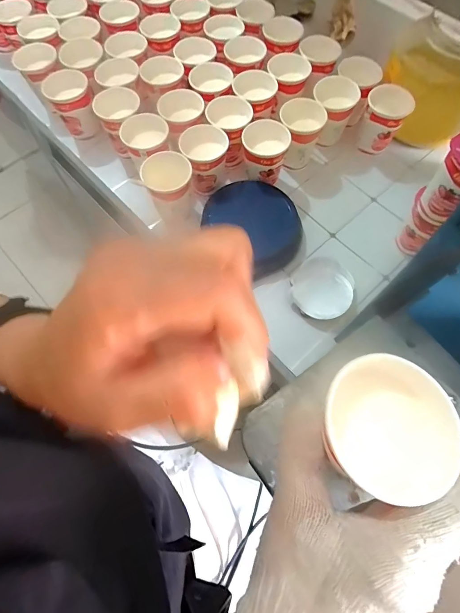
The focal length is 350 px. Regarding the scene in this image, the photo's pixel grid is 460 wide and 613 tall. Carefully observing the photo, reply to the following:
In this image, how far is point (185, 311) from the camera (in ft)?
0.406

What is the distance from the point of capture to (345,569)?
0.166m

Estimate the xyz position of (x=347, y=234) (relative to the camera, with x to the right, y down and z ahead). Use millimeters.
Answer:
(180, -110, 534)

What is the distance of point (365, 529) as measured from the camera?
0.169 meters

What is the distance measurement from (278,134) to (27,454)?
0.492m

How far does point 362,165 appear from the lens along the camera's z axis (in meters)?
0.582

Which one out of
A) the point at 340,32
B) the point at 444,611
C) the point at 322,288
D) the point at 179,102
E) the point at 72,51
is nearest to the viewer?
the point at 322,288

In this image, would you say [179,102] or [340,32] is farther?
[340,32]

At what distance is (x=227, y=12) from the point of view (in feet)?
2.021

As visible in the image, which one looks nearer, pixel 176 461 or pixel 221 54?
pixel 176 461

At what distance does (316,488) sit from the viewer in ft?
0.617

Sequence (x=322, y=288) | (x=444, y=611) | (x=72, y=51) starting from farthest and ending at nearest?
(x=444, y=611) → (x=72, y=51) → (x=322, y=288)

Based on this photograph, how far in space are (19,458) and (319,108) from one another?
1.857ft

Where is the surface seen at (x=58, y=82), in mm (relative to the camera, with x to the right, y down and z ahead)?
(-275, -362, 562)

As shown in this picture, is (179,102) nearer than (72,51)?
Yes

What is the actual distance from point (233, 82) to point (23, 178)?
1508mm

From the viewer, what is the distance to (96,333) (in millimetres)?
128

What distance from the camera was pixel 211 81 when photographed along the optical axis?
554 millimetres

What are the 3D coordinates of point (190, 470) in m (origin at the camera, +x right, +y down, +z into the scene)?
(-0.059, 0.245, 0.520)

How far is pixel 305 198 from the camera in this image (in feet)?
1.823

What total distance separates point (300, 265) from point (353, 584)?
397mm

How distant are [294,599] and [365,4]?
956mm

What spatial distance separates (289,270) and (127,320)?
40.3 centimetres
